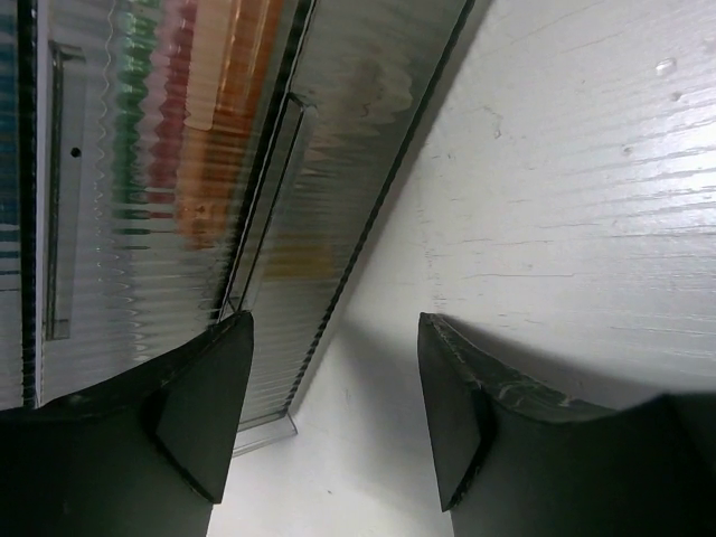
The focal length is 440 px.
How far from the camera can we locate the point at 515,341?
127 millimetres

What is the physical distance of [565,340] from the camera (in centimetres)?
11.6

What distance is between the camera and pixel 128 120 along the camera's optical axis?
9.4cm

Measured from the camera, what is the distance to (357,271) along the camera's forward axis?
178 mm

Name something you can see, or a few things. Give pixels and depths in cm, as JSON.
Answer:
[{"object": "desk", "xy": [559, 168], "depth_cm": 11.5}]

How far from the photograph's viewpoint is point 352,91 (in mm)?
122

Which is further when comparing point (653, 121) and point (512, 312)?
point (512, 312)

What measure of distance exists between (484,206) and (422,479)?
98mm

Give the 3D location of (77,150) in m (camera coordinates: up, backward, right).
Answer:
(0.026, -0.091, -0.057)

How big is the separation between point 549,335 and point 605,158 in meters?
0.047

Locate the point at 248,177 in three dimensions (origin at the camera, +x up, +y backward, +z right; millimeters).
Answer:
(26, -121, -28)

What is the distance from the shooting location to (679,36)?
94 mm

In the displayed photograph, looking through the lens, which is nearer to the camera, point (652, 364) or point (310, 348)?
point (652, 364)

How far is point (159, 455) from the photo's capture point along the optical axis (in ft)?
0.257

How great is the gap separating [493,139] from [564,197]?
28 millimetres

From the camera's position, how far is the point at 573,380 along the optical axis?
11.5 centimetres

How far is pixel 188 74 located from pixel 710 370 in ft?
0.425

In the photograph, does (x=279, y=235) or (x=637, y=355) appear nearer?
(x=637, y=355)
